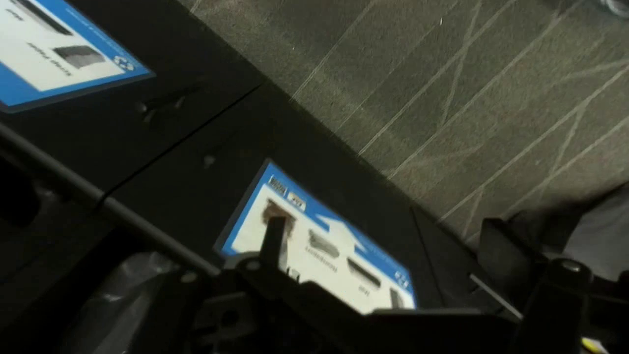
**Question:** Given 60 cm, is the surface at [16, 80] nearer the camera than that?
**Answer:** yes

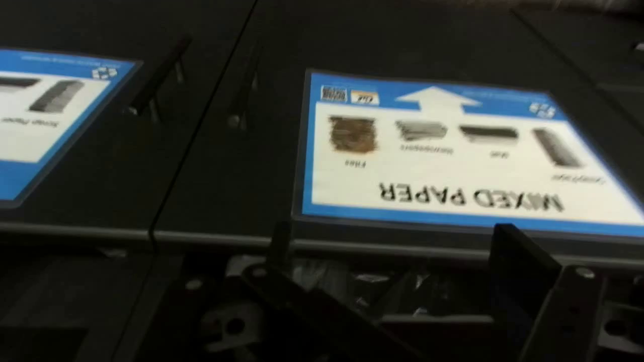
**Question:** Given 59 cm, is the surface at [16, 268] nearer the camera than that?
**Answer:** yes

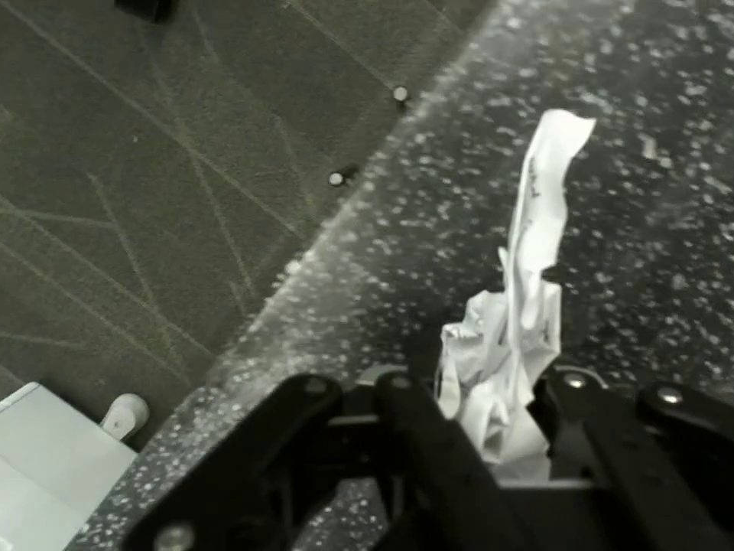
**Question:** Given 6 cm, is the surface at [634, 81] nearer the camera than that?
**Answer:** no

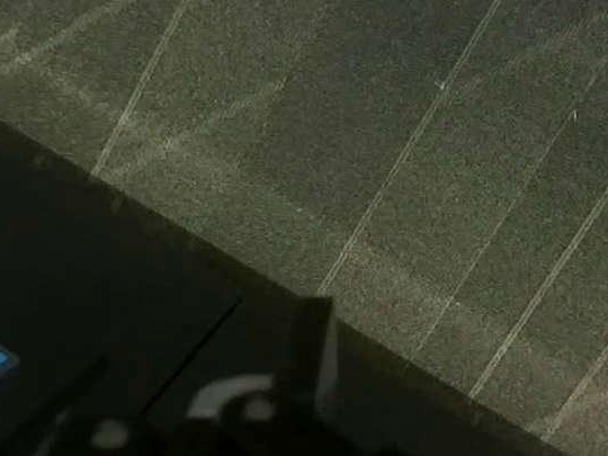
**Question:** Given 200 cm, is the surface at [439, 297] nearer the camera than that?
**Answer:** yes

